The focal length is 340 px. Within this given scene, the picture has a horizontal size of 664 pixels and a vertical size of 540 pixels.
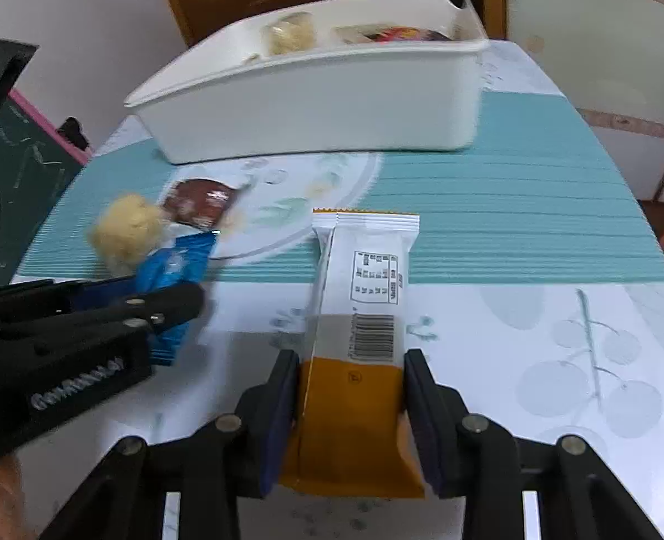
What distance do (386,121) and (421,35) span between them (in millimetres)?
141

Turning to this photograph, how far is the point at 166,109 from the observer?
0.806ft

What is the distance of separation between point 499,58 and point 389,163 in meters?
0.27

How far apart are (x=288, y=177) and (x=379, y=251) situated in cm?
13.6

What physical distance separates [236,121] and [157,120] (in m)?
0.08

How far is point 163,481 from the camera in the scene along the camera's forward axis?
6.3 cm

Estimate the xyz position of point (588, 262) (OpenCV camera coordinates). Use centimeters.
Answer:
(14.6, -0.4, 15.3)

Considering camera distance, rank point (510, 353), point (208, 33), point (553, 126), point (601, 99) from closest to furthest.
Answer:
1. point (510, 353)
2. point (553, 126)
3. point (601, 99)
4. point (208, 33)

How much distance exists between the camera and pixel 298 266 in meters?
0.20

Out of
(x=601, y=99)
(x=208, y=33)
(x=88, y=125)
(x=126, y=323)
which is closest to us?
(x=126, y=323)

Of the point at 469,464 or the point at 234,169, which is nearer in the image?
the point at 469,464

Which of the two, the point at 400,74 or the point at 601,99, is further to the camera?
the point at 601,99

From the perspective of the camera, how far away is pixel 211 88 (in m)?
0.22

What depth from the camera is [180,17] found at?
1.16 meters

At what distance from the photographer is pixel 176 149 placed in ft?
0.96

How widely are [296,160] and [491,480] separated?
25.6 centimetres

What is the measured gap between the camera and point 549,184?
0.635 ft

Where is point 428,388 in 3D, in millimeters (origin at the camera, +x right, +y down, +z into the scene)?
(28, 34, 91)

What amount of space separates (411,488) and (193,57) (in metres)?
0.44

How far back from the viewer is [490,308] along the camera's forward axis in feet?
0.51

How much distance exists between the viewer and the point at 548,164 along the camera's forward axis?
20.4 centimetres

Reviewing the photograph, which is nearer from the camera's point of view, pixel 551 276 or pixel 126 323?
pixel 126 323

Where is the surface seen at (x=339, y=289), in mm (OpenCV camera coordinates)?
(3, 7, 131)
